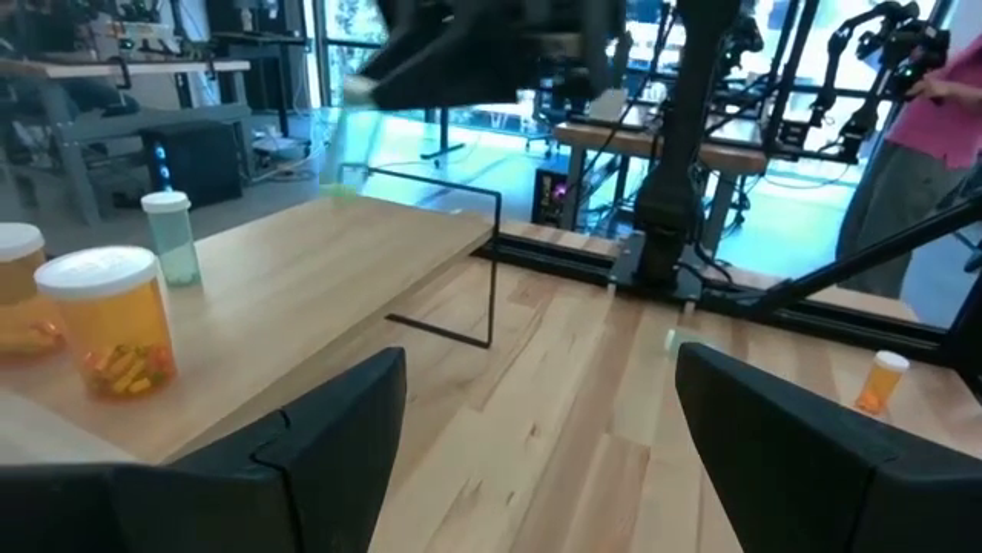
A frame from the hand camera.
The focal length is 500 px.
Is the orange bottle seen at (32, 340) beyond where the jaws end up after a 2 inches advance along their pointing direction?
Yep
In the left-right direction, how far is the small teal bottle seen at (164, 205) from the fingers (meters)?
0.228 to the left
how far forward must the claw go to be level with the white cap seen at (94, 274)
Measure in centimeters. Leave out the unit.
11.0
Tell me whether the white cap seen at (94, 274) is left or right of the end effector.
left
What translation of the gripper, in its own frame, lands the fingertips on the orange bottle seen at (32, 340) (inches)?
10.0 to the left, 2.5 down, 5.4 forward
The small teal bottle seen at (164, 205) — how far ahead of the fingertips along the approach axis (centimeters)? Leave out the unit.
22.4
